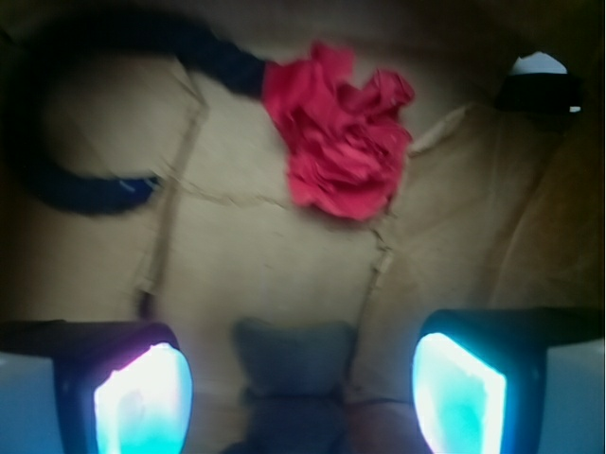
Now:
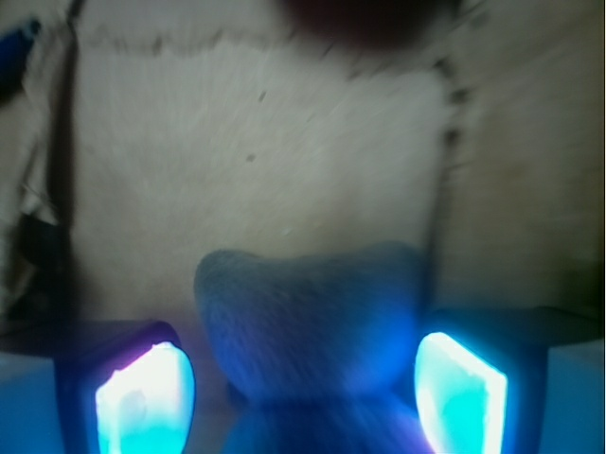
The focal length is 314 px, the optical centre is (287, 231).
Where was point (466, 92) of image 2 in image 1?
[385, 248]
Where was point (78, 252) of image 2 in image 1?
[158, 308]
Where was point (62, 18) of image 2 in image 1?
[167, 172]
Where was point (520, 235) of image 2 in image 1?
[409, 323]
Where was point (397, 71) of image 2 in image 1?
[351, 230]
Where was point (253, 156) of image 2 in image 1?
[269, 265]
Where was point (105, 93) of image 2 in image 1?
[189, 220]
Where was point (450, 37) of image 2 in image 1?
[380, 217]
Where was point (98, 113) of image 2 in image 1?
[183, 231]
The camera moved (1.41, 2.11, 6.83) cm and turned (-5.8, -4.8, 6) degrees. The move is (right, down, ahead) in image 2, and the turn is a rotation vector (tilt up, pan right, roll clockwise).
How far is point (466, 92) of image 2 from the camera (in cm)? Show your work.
Same point in image 1: (385, 248)
Lens distortion: too large to triangulate
Estimated depth ≈ 7.4 cm
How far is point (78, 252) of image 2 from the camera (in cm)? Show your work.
Same point in image 1: (158, 308)
Lens distortion: too large to triangulate
Estimated depth ≈ 8.6 cm
